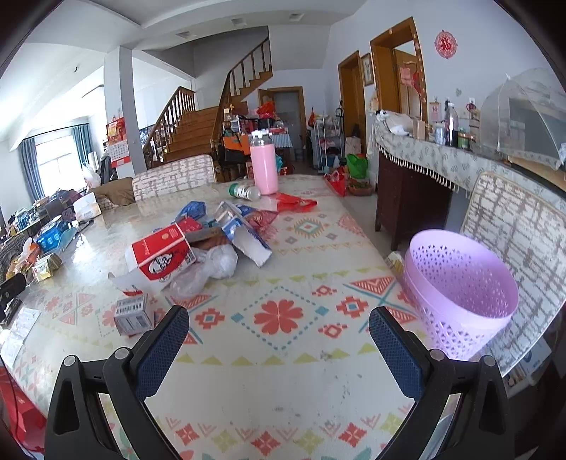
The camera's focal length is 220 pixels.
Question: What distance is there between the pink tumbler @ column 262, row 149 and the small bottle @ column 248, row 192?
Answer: 12.4 cm.

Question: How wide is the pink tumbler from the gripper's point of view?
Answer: 6.5 cm.

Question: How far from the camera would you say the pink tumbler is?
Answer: 54.5 cm.

